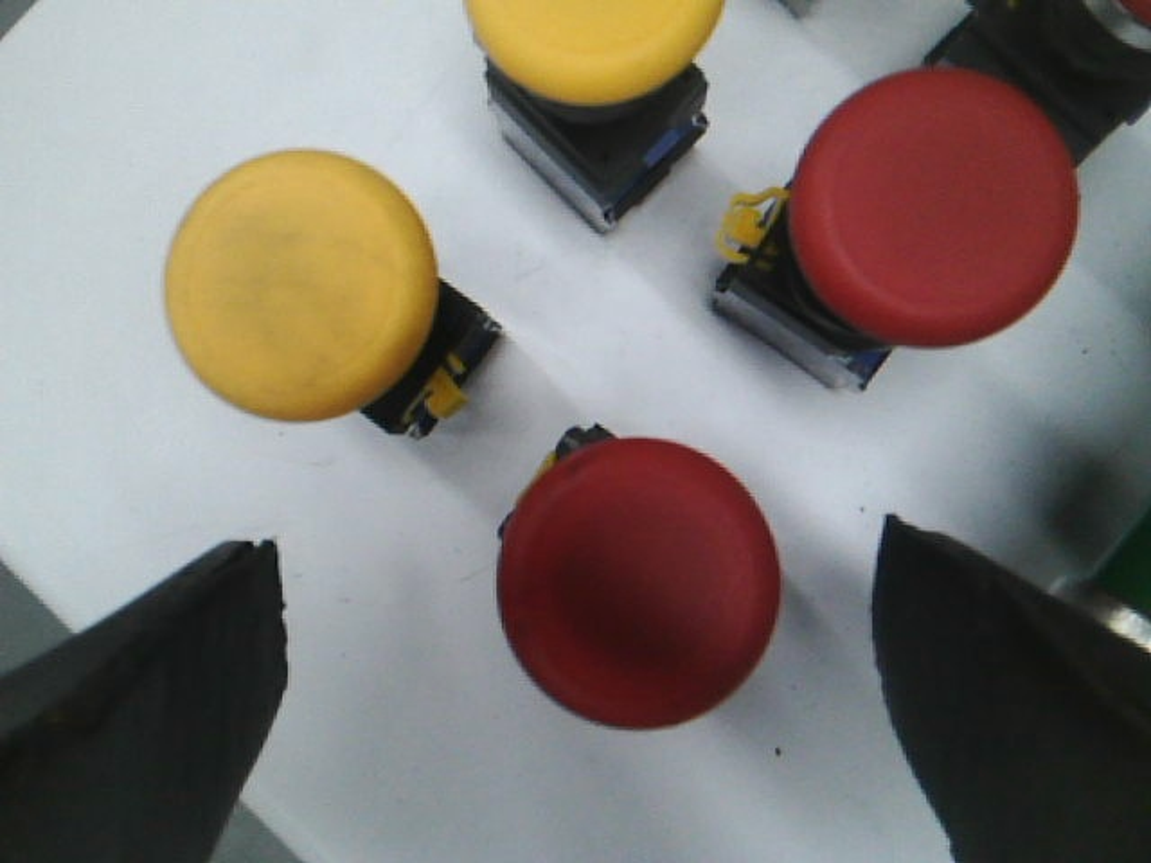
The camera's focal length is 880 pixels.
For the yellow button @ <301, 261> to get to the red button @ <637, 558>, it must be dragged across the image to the right.
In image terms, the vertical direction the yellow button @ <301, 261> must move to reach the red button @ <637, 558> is down.
